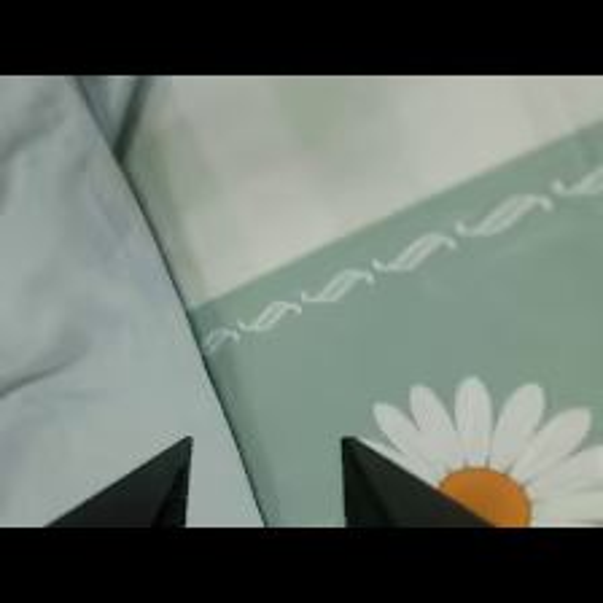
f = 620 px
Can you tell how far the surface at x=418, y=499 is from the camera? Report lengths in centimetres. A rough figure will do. 14
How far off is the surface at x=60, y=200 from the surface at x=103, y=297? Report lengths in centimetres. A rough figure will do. 5
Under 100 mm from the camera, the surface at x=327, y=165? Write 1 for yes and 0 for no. 0
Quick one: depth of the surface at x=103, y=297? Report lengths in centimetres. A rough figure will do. 33
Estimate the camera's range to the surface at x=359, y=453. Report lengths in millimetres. 178
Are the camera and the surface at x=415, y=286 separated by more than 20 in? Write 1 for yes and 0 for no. 0
